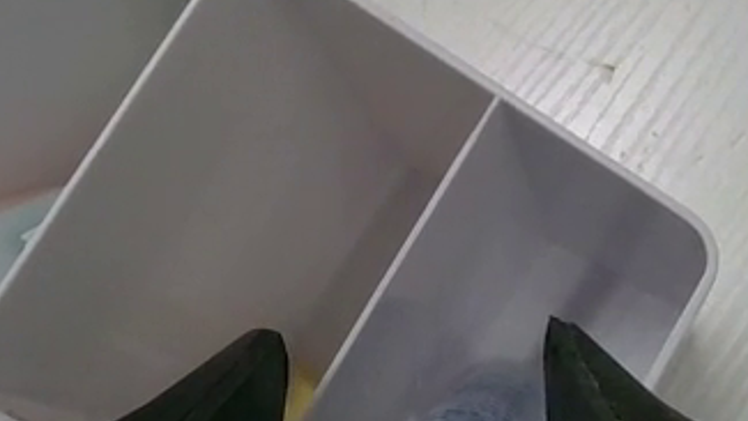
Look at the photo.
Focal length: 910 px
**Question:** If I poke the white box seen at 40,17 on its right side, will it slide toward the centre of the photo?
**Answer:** no

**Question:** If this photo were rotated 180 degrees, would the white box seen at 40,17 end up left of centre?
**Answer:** no

